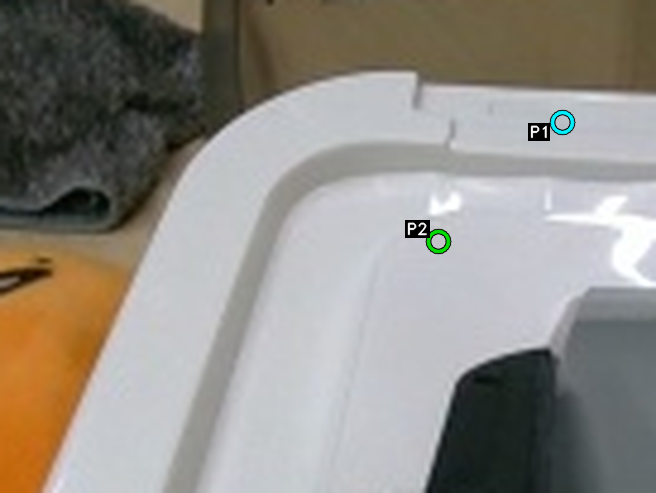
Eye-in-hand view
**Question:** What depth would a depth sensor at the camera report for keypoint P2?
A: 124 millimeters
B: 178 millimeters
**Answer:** B

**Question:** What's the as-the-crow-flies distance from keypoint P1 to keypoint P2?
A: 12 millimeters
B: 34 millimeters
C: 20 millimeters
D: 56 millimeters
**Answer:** B

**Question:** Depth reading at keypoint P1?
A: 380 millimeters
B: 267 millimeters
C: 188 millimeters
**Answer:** C

